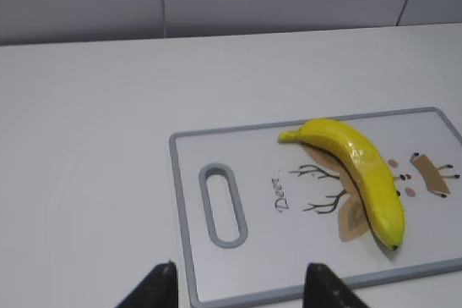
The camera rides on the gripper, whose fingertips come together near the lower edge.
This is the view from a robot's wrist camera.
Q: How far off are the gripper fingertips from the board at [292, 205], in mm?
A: roughly 328 mm
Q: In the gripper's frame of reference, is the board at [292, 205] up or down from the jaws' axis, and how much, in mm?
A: down 102 mm
